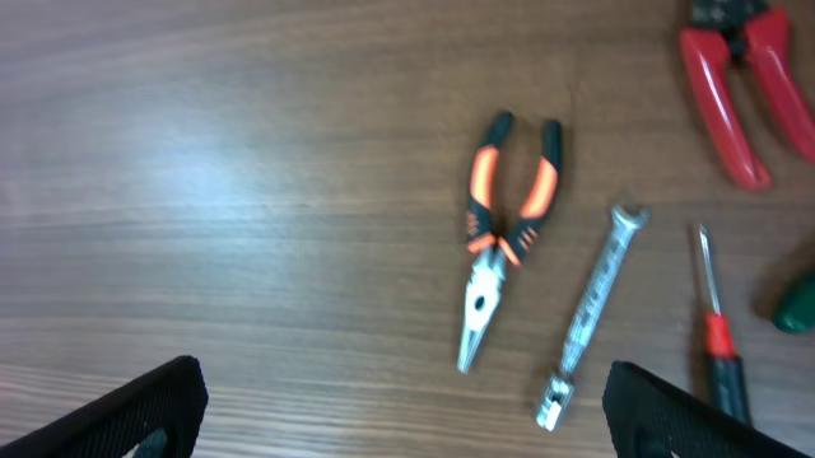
<question>State the lateral offset of the red pliers at (736, 32) with respect to the gripper tips. In cm, please. Digits only. Positive means left.</question>
<answer>-19.1</answer>
<question>If we only count the gripper's forward direction, how far is the red pliers at (736, 32) from the fingertips? In cm, please. Digits only.</question>
<answer>19.1</answer>
